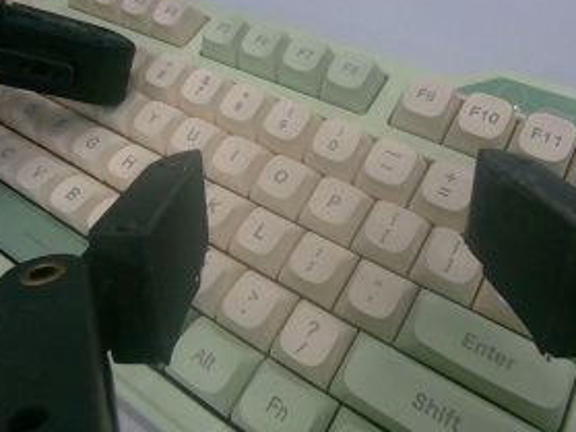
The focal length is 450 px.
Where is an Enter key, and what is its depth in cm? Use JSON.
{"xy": [467, 346], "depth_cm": 11.1}
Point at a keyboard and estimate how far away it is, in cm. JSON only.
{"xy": [354, 333], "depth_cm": 11.7}
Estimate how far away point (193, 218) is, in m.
0.089
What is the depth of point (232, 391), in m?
0.113
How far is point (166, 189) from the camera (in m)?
0.081
